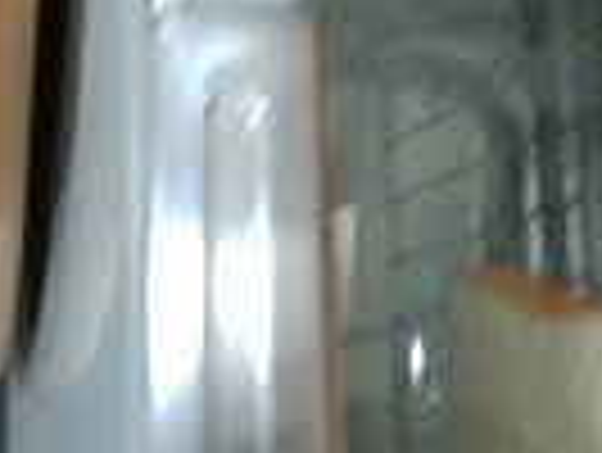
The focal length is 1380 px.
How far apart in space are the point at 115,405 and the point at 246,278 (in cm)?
7.8

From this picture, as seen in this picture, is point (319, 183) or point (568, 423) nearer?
point (319, 183)

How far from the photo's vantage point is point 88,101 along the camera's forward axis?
9.99 inches

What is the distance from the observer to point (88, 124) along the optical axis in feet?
0.831

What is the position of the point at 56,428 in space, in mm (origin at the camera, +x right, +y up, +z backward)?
(-50, -41, -285)

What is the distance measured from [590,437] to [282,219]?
126 mm

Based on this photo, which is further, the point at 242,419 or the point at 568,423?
the point at 568,423

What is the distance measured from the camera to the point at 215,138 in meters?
0.158

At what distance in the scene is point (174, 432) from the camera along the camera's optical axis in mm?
152

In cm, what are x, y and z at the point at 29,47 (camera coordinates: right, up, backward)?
(-5.3, 3.5, -26.7)

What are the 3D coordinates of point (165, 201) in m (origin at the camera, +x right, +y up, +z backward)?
(-0.015, 0.003, -0.157)

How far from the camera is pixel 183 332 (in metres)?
0.154

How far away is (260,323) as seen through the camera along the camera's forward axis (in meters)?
0.154

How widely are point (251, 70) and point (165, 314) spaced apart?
3.0cm

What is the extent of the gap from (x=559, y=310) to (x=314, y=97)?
5.24 inches

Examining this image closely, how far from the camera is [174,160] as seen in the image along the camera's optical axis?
0.157 meters

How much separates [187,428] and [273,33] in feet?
0.154

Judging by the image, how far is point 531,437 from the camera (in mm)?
284

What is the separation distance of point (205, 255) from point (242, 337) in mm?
10

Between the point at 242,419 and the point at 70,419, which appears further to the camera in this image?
the point at 70,419

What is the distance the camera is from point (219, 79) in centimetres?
16.0
